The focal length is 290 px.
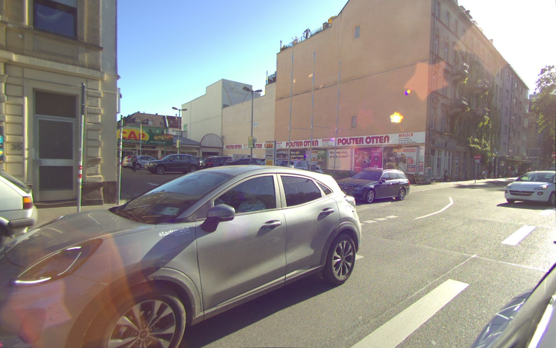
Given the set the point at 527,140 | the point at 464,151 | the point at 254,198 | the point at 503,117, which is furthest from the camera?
the point at 527,140

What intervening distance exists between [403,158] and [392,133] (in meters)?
2.83

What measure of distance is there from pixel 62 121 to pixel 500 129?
5482cm

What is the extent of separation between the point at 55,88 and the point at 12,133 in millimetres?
1672

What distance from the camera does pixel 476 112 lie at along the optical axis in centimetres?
3568

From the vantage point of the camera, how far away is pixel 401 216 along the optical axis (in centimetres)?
911

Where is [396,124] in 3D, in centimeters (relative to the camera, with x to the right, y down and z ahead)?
(1236, -447, 2912)

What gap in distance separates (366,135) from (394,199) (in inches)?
747

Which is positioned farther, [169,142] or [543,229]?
[169,142]

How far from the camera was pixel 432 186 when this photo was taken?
21299 millimetres

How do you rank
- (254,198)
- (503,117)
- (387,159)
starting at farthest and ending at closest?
1. (503,117)
2. (387,159)
3. (254,198)

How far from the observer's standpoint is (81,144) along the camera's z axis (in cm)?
900

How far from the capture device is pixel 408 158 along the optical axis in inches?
1098

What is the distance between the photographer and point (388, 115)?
2983 cm

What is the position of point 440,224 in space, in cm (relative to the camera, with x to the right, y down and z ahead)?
(447, 140, 773)

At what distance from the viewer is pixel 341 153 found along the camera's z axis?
3480cm

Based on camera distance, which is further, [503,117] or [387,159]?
[503,117]

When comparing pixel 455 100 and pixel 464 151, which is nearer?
pixel 455 100

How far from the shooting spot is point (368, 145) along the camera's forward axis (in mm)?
31843

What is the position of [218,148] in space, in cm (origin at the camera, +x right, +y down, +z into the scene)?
(-1230, -458, 6324)

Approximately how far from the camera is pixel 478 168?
37811mm

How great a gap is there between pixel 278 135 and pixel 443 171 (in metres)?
23.8

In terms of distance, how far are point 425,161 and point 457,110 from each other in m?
9.20
